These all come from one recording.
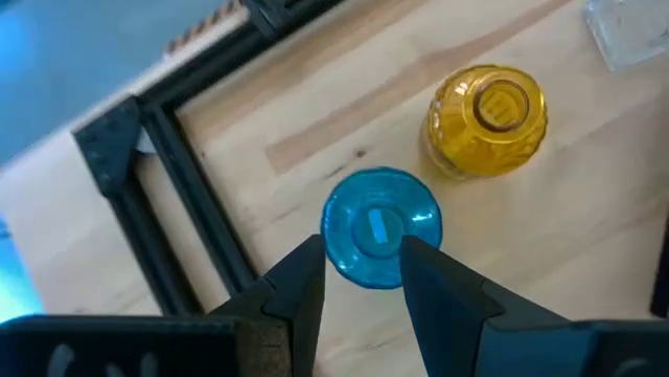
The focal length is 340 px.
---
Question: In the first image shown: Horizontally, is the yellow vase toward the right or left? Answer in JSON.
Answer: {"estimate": "right"}

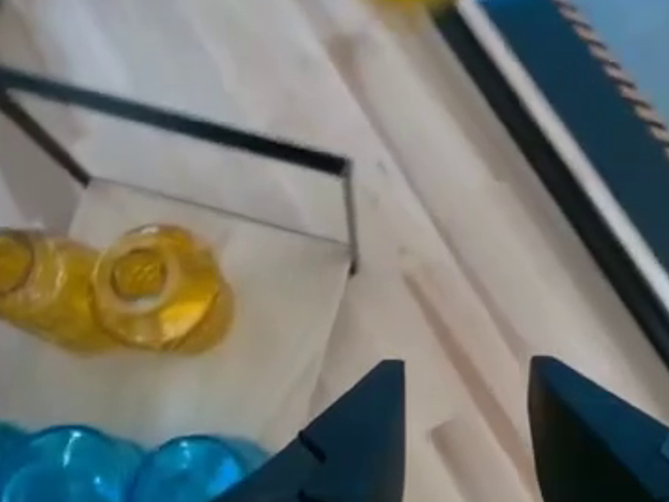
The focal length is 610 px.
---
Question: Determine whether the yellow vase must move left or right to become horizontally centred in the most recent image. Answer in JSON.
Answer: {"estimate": "right"}

